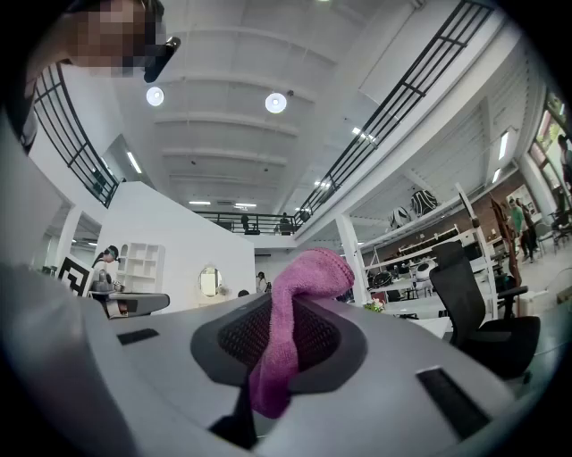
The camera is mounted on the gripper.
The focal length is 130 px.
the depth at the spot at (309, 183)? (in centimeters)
711.4
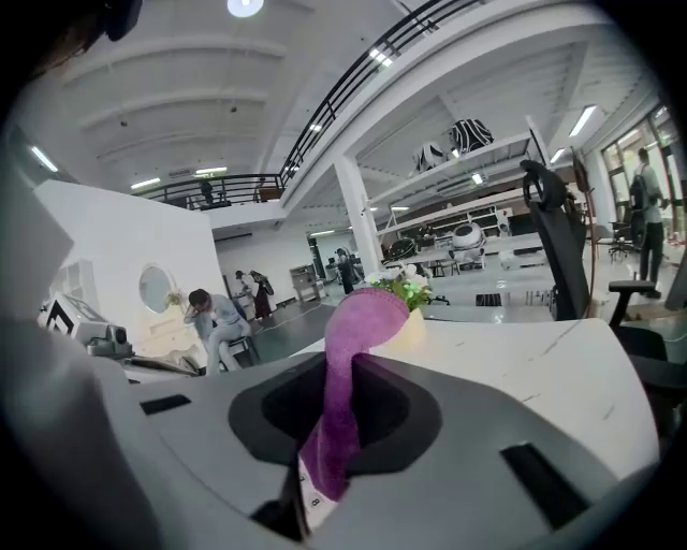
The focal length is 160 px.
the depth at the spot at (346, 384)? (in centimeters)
8.4
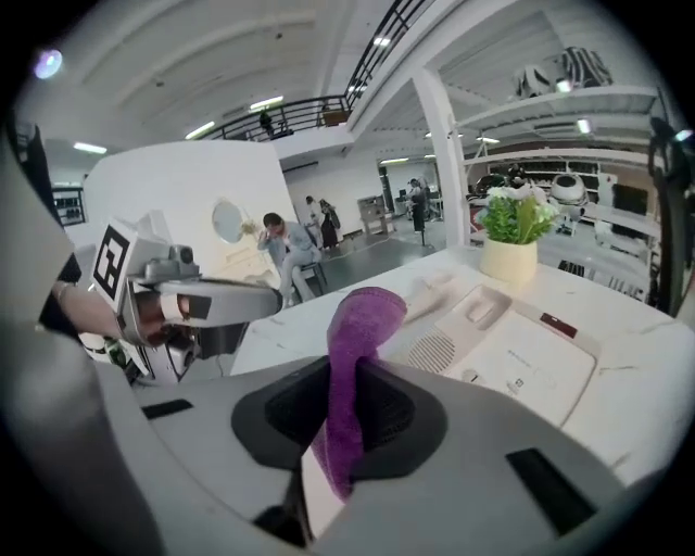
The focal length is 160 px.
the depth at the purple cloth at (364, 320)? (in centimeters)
10.4
